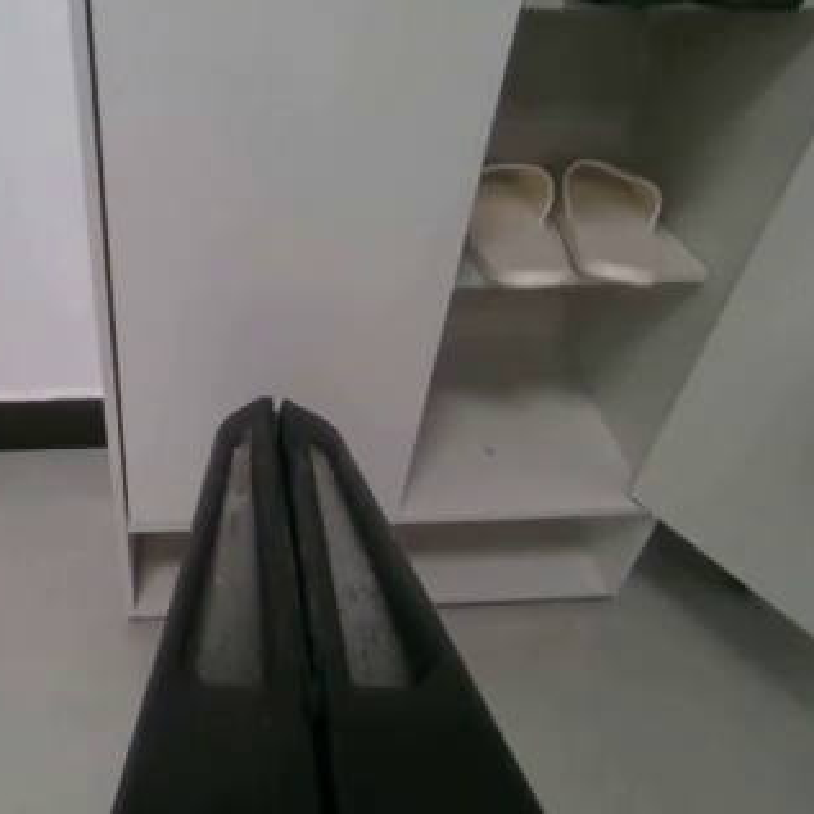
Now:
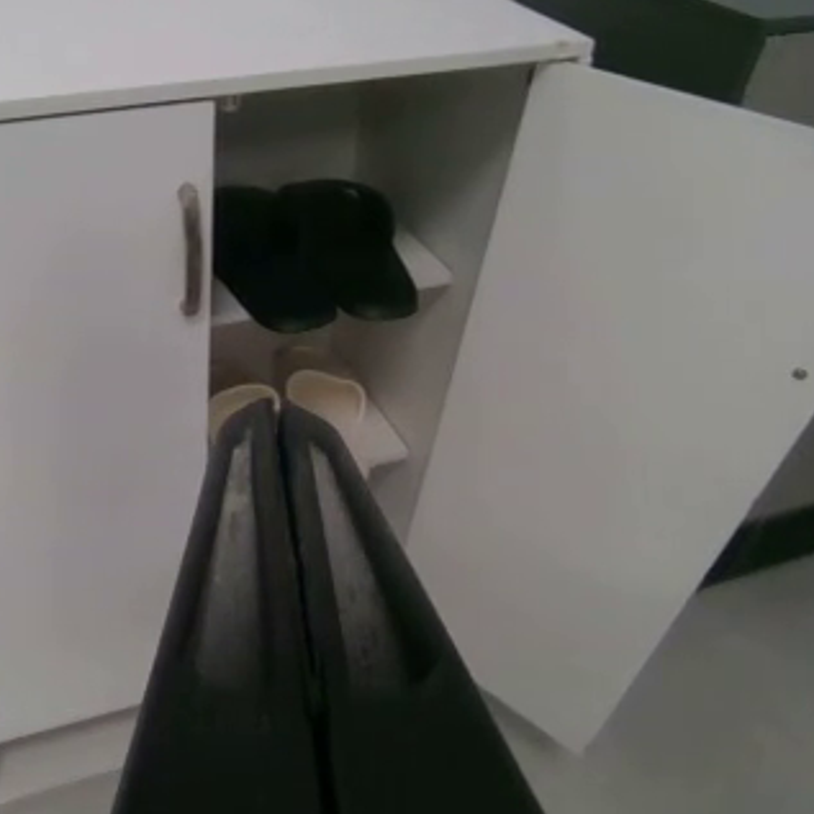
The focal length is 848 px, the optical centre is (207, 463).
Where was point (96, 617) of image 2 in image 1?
[305, 371]
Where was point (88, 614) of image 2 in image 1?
[298, 364]
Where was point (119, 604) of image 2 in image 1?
[335, 360]
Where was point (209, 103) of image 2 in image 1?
out of view
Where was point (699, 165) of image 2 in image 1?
out of view
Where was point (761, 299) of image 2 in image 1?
out of view
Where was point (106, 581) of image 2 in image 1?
[329, 319]
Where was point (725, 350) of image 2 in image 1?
out of view
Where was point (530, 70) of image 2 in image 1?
out of view
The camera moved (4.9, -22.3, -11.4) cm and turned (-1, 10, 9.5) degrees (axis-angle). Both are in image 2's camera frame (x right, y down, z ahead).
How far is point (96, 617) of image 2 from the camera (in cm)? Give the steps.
Same point in image 1: (305, 371)
Lens distortion: small
Corrected for the turn = (305, 371) rotated by (1, -10, -9.5) degrees = (139, 354)
Disparity in y = 354 - 617 = -263 px
Pixels from centre = 354 - 463 = -109 px
Depth = (focal length * move down - pixels from centre * move ahead) / disparity = (848 * (-22.3) - (-109) * (-11.4)) / (-263) = (-18910.4 - 1242.6) / (-263) = -20153 / (-263) = 76.6 cm
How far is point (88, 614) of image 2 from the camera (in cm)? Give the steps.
Same point in image 1: (298, 364)
Lens distortion: small
Corrected for the turn = (298, 364) rotated by (1, -10, -9.5) degrees = (131, 348)
Disparity in y = 348 - 614 = -266 px
Pixels from centre = 348 - 463 = -115 px
Depth = (focal length * move down - pixels from centre * move ahead) / disparity = (848 * (-22.3) - (-115) * (-11.4)) / (-266) = (-18910.4 - 1311) / (-266) = -20221.4 / (-266) = 76.0 cm
